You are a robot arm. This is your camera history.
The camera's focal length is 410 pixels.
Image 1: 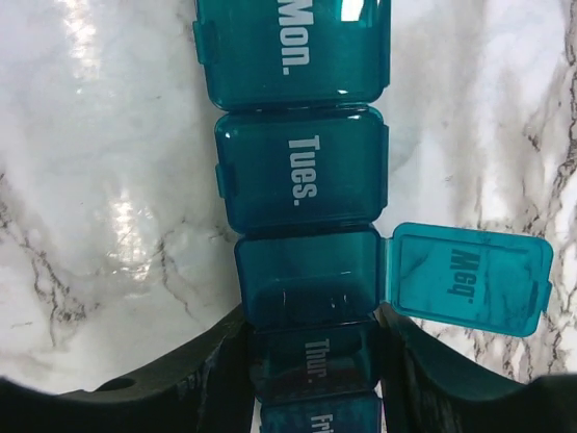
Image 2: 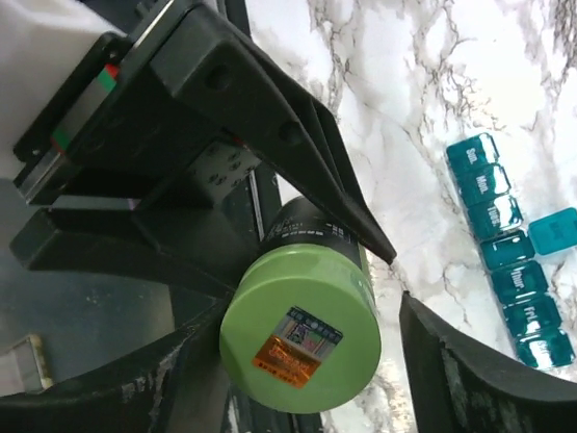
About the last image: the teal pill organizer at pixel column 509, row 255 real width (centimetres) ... 2
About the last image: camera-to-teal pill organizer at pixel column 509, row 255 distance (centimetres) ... 33
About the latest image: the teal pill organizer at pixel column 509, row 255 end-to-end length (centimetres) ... 4
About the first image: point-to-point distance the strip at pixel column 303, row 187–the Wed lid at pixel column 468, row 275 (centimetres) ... 5
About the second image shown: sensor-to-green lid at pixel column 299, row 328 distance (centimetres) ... 12
